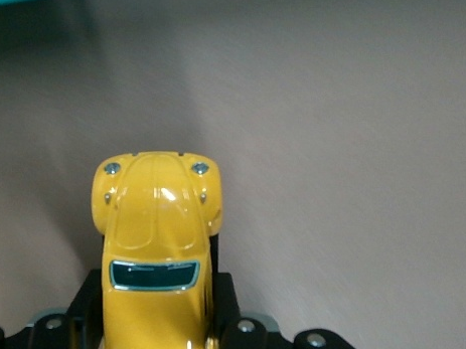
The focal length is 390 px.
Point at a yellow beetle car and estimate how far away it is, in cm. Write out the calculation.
Location: (156, 267)
Opposite edges: (102, 274), (211, 274)
Apparent size = 211 - 102 = 109 px
Actual size: about 3.8 cm
Distance from the camera = focal length * actual size / apparent size = 390 * 3.8 / 109 = 13.6 cm
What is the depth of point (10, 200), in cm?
17.1
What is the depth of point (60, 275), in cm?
17.7
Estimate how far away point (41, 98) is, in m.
0.165
